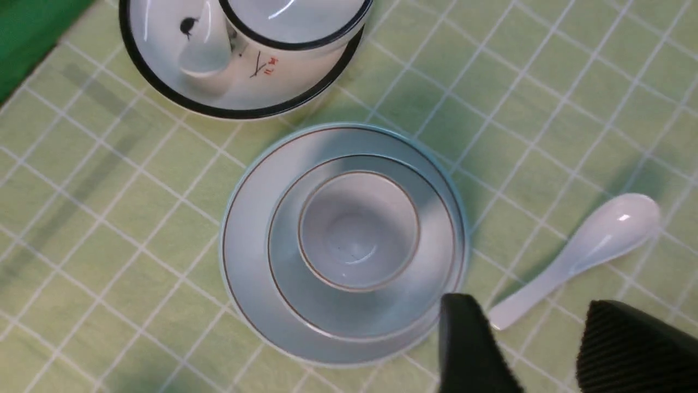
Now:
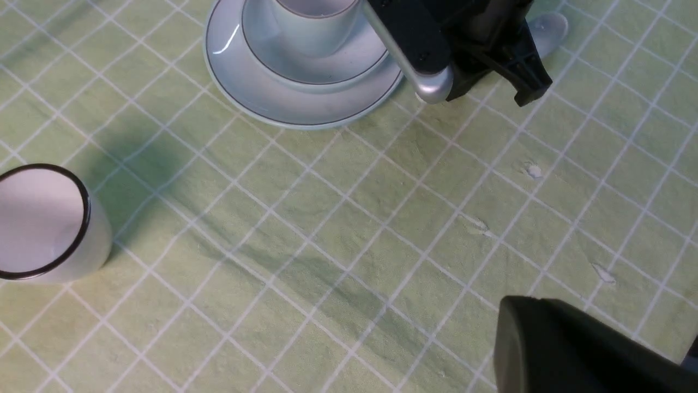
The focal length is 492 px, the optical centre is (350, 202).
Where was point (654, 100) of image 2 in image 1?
out of view
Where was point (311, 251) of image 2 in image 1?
out of view
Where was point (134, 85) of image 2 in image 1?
[141, 311]
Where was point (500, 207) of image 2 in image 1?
out of view
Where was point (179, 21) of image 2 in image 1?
[186, 212]
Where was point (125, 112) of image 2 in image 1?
[135, 351]
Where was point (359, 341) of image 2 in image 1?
out of view
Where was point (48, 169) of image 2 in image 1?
out of view
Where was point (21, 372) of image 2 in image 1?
out of view
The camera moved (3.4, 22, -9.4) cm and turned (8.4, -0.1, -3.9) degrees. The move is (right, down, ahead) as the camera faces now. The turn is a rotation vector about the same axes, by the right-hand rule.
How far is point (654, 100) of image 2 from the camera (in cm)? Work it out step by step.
Same point in image 1: out of view, so can't triangulate
Depth by eye ≈ 44.3 cm
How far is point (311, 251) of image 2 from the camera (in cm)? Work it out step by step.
Same point in image 1: out of view, so can't triangulate
Depth by eye ≈ 38.7 cm
